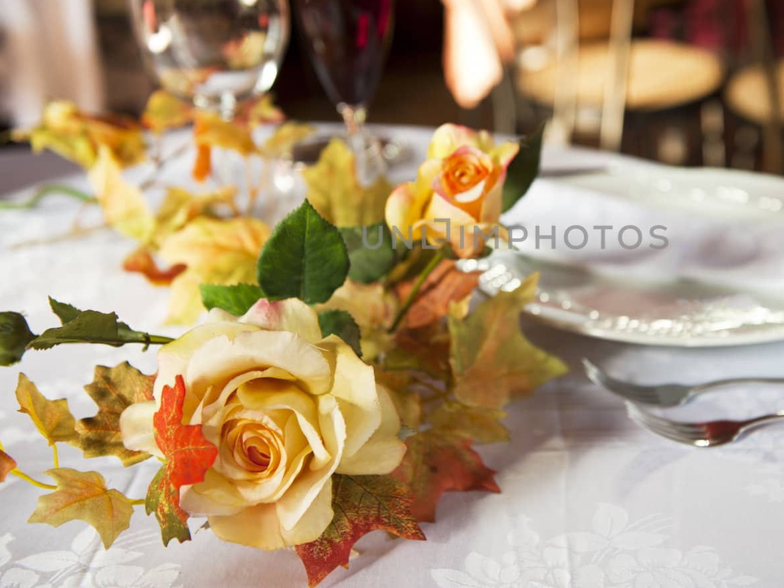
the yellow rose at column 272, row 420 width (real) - 97 mm
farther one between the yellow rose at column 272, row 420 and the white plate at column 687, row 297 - the white plate
